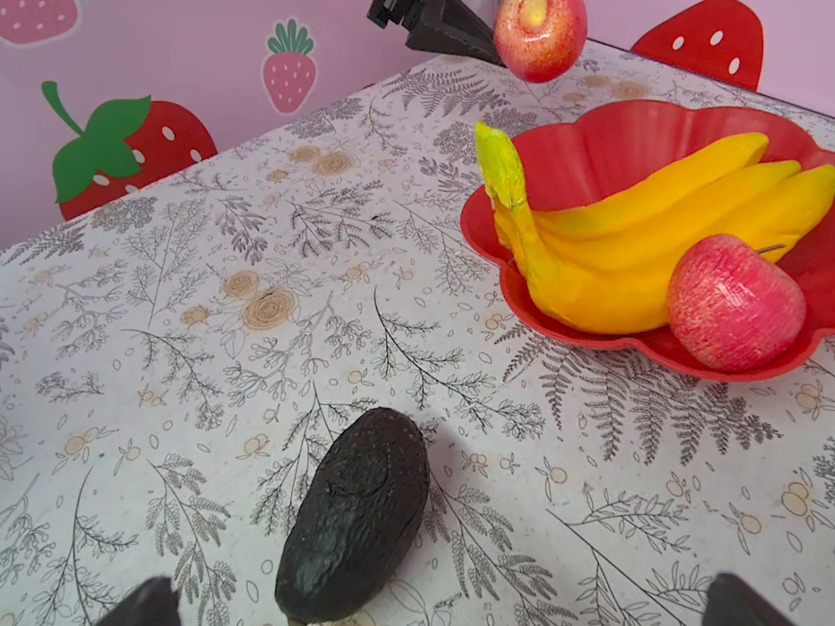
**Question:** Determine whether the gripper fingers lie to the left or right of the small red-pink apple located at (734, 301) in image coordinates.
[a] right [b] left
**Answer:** b

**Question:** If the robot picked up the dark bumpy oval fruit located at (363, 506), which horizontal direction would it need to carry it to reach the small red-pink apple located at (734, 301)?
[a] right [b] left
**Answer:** a

